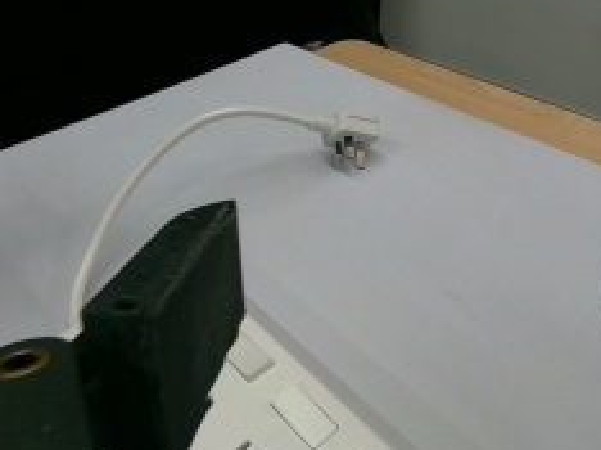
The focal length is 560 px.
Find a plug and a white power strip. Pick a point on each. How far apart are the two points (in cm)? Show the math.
Plug: at (350, 129), depth ≈ 40.0 cm
White power strip: at (286, 448), depth ≈ 21.8 cm
Gap across the image ≈ 14.8 cm
Depth gap = 40.0 - 21.8 = 18.2 cm
Distance = √(gap across the image² + depth gap²) = √(14.8² + 18.2²) = 23.5 cm
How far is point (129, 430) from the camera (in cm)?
6.8
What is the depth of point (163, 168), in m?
0.426
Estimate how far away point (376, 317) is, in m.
0.300
